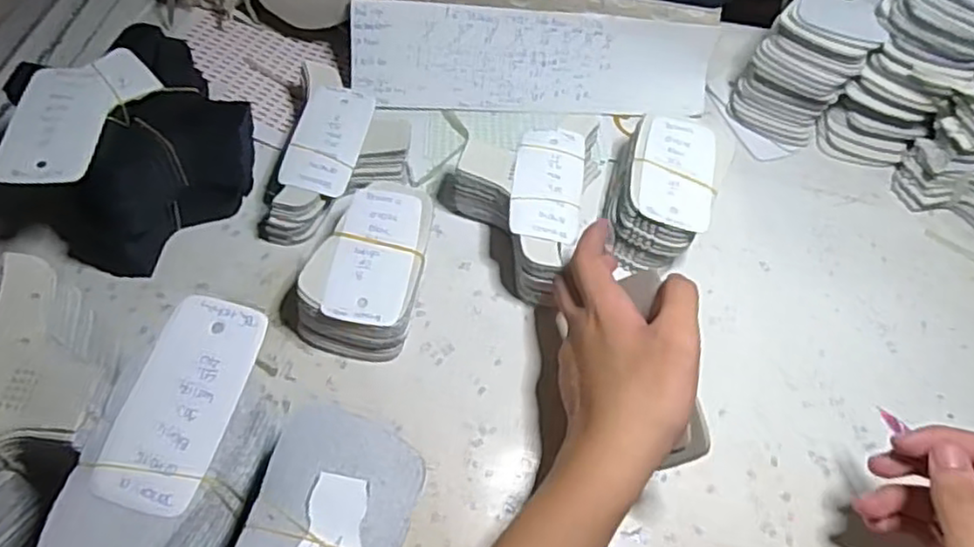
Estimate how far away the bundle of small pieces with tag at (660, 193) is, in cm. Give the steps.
Edges: (660, 117), (660, 271)
True size ~ 12.0 cm
Size in pixels = 271 - 117 = 154 px
Focal length ~ 680 px
Distance from the camera = focal length * true size / size in pixels = 680 * 12.0 / 154 = 53.0 cm
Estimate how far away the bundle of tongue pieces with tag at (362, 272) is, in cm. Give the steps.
Edges: (385, 182), (341, 357)
True size ~ 12.7 cm
Size in pixels = sqrt((385 - 341)**2 + (357 - 182)**2) = 180 px
Distance from the camera = focal length * true size / size in pixels = 680 * 12.7 / 180 = 48.0 cm
